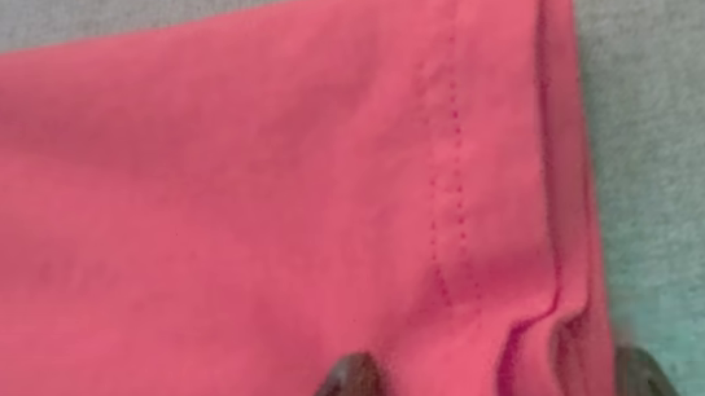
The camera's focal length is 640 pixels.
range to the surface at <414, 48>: 107 mm
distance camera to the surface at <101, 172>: 130 mm
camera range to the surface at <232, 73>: 120 mm
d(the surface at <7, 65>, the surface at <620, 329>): 124 mm
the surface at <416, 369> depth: 94 mm
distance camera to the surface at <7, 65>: 141 mm
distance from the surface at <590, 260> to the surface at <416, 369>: 31 mm
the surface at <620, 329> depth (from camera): 90 mm
